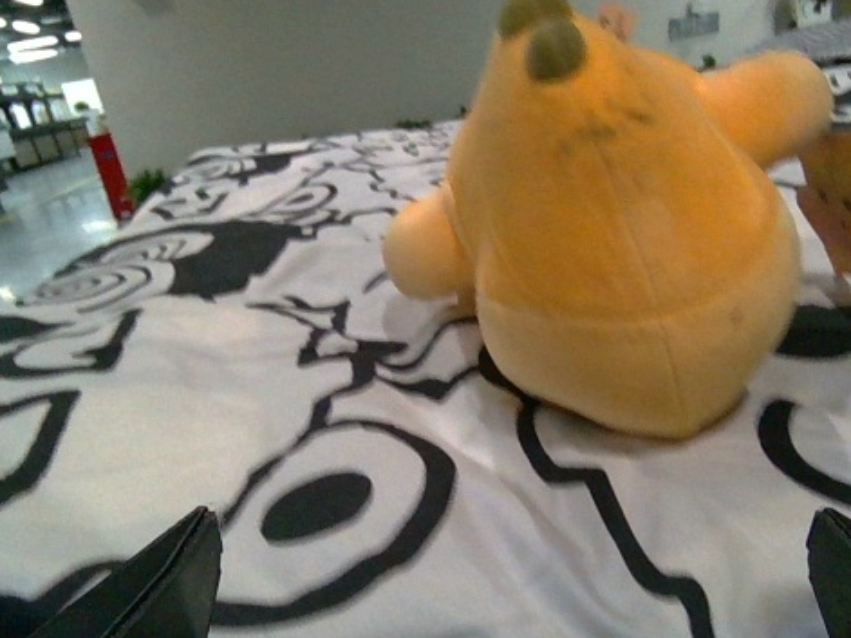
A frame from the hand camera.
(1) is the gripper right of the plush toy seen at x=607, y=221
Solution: No.
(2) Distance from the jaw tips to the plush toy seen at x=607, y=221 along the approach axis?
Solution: The plush toy seen at x=607, y=221: 10.5 cm.
